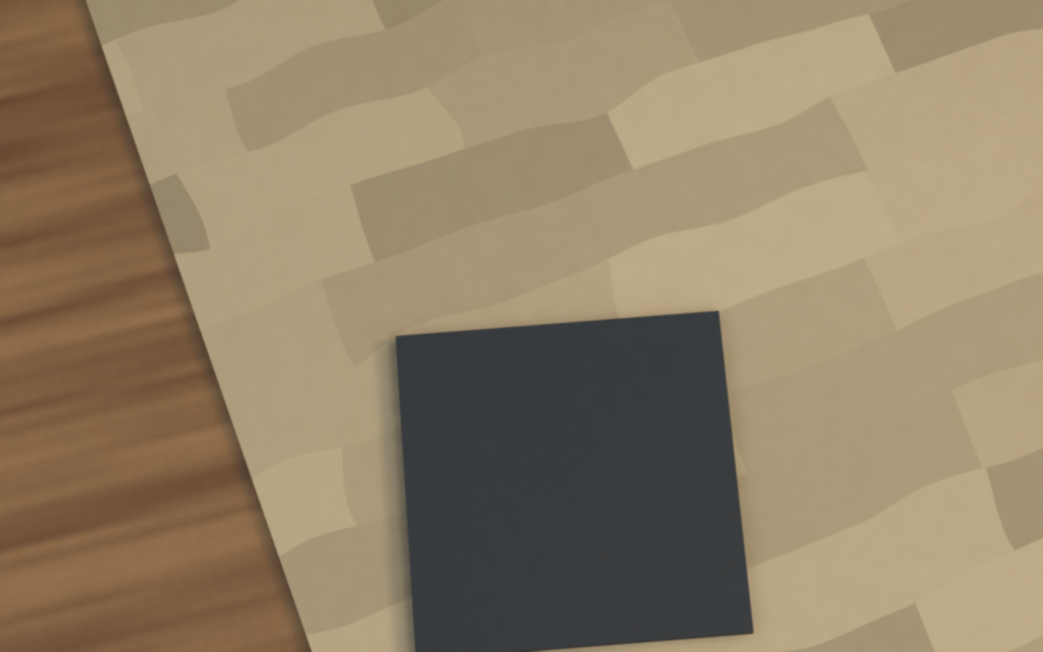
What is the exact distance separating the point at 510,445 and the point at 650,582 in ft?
0.120

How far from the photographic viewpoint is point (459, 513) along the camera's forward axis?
422 millimetres

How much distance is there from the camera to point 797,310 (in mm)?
435

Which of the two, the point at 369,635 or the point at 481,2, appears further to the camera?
the point at 481,2

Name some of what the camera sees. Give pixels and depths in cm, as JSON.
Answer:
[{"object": "tile", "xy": [571, 485], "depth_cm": 42.3}]

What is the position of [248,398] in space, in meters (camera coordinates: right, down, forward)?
(-0.052, 0.014, 0.432)

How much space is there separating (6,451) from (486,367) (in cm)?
9.2

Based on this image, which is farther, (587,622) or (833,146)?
(833,146)

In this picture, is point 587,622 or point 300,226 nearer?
point 587,622

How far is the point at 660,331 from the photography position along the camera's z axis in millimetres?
432

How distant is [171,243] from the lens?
1.448ft

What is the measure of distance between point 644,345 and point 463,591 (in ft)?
0.190

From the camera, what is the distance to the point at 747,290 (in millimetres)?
436

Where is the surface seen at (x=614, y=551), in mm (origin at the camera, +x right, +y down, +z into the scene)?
(17, 41, 419)

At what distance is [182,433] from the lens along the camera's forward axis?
43.1 centimetres

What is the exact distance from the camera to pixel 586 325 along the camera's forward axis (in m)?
0.432

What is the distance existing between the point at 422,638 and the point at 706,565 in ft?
0.175

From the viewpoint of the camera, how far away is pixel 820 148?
0.445m
